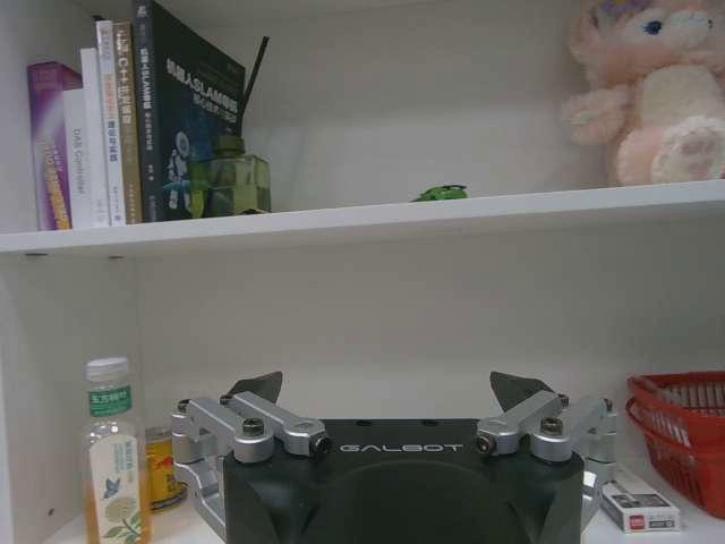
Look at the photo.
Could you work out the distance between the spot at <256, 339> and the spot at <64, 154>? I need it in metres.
0.343 metres
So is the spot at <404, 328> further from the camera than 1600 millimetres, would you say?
No
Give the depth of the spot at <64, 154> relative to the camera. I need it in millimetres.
514 millimetres
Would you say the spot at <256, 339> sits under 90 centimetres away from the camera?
Yes
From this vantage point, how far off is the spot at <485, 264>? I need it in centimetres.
63.8 centimetres
